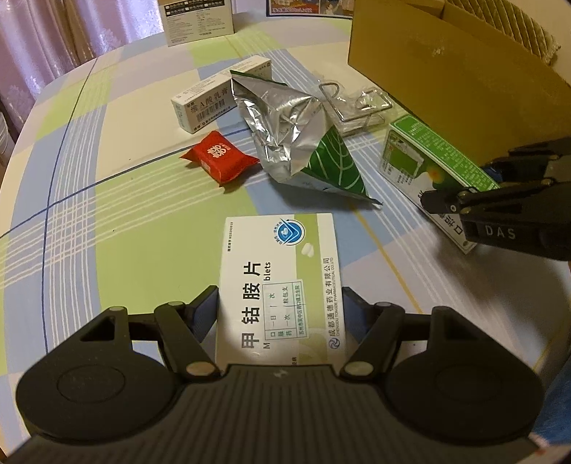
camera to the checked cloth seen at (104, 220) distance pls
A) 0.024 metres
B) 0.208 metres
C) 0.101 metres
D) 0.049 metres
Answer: B) 0.208 metres
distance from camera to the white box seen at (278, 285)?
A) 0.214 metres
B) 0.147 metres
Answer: B) 0.147 metres
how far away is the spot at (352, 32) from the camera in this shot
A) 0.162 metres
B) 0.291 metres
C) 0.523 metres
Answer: B) 0.291 metres
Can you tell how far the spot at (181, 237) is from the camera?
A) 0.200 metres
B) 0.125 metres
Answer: A) 0.200 metres
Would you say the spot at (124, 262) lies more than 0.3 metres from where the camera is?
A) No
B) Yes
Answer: A) No
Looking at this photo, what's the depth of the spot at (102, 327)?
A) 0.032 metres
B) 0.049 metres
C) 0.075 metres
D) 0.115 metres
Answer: C) 0.075 metres
